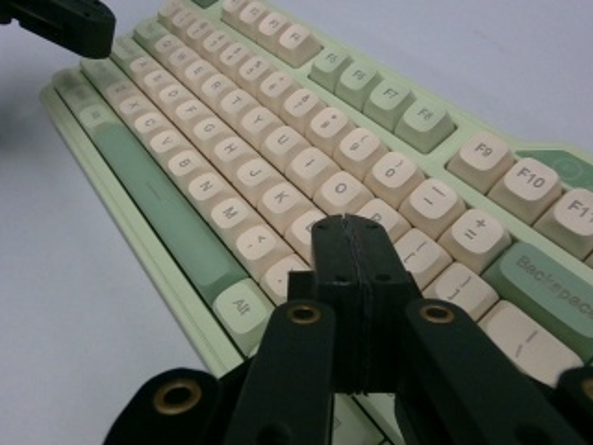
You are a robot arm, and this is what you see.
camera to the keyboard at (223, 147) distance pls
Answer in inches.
7.1 inches
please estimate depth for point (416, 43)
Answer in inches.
9.7 inches
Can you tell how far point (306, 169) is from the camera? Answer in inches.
6.5 inches
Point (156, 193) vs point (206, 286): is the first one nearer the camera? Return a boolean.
False
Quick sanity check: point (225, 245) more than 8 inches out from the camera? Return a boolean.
False
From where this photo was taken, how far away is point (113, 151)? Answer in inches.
7.8 inches
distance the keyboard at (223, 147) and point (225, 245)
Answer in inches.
1.9 inches
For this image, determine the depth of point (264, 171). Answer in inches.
6.6 inches
